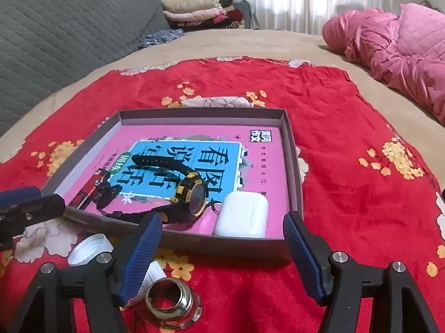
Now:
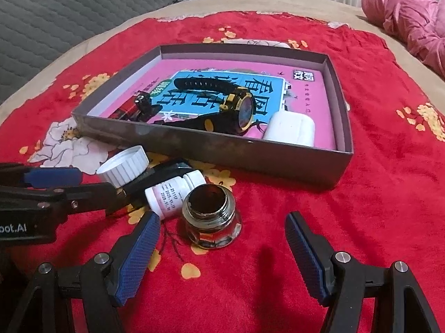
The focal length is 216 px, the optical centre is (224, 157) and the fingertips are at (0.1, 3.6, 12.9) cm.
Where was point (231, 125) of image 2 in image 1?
[183, 214]
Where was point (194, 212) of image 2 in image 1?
[155, 307]
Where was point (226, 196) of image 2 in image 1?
[181, 290]
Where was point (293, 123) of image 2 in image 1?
[244, 207]
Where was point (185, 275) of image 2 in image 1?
out of view
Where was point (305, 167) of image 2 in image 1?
[257, 252]
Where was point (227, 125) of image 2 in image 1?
[179, 215]
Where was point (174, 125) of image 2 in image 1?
[131, 218]
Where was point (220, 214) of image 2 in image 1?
[178, 307]
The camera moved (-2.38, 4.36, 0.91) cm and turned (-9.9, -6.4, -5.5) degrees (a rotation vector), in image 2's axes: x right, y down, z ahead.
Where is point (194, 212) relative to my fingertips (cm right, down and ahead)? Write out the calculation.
In image 1: (155, 307)
Lens distortion: too large to triangulate
Depth: about 13.0 cm
Right of the camera = (x - centre x) * depth / focal length = (194 - 224) * 13.0 / 216 = -1.8 cm
Down from the camera = (y - centre y) * depth / focal length = (212 - 157) * 13.0 / 216 = 3.3 cm
Offset = (right, down, depth) - fingertips = (-1.8, 3.3, 13.0) - (0.1, 3.6, 12.9) = (-1.9, -0.3, 0.1) cm
Would closing now pinch that exact spot? yes
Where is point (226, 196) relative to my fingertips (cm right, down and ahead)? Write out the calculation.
In image 1: (181, 290)
Lens distortion: too large to triangulate
Depth: about 13.6 cm
Right of the camera = (x - centre x) * depth / focal length = (226 - 224) * 13.6 / 216 = 0.1 cm
Down from the camera = (y - centre y) * depth / focal length = (196 - 157) * 13.6 / 216 = 2.5 cm
Offset = (right, down, depth) - fingertips = (0.1, 2.5, 13.6) - (0.1, 3.6, 12.9) = (0.0, -1.1, 0.7) cm
Would closing now pinch that exact spot? maybe
